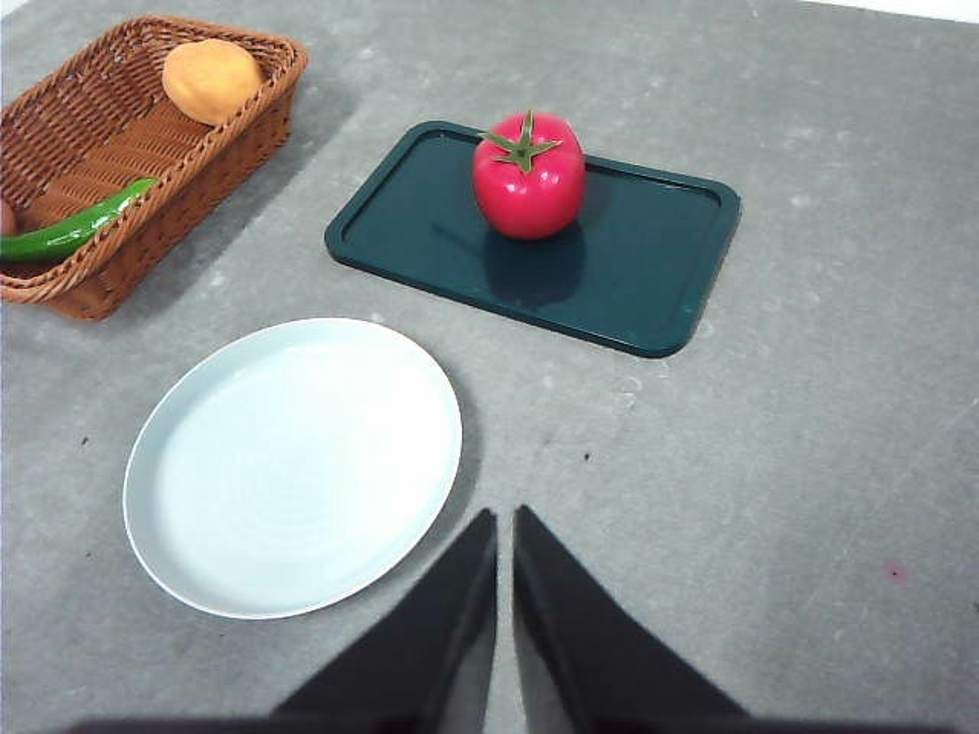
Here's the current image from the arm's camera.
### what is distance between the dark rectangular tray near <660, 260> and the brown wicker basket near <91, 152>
That's roughly 47.3 cm.

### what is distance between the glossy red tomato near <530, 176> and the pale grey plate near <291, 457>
That's roughly 22.6 cm.

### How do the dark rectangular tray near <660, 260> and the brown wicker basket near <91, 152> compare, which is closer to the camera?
It looks like the dark rectangular tray is nearer.

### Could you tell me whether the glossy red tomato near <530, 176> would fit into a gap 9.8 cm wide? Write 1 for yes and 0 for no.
1

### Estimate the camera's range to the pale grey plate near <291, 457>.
Roughly 39.3 cm from the viewpoint.

